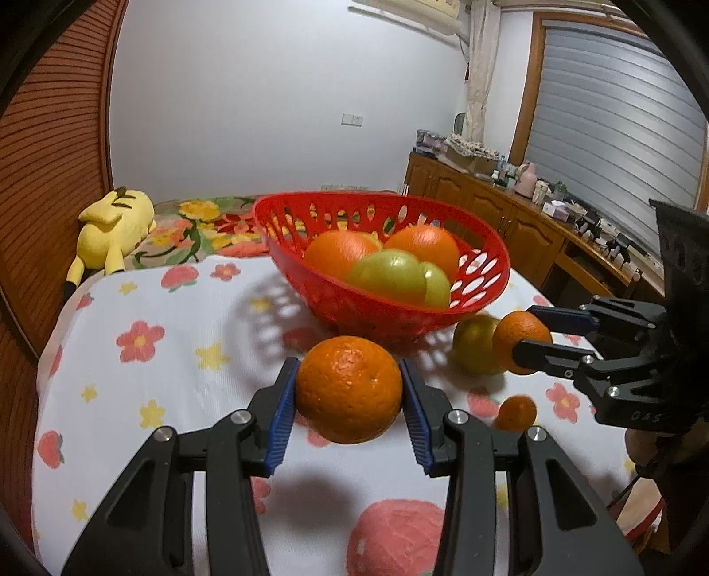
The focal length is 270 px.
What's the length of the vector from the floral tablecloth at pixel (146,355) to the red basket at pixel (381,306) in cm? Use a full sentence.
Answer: The real-world distance between the floral tablecloth at pixel (146,355) and the red basket at pixel (381,306) is approximately 20.5 centimeters.
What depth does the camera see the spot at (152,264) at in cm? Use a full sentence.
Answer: Along the camera's viewing axis, the spot at (152,264) is 66.7 centimeters out.
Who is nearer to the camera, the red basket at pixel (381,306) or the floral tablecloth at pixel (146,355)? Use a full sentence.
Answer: Of the red basket at pixel (381,306) and the floral tablecloth at pixel (146,355), nearest the camera position is the red basket.
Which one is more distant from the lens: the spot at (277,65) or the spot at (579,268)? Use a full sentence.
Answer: Seen from the camera, of the spot at (277,65) and the spot at (579,268) the further one is the spot at (277,65).
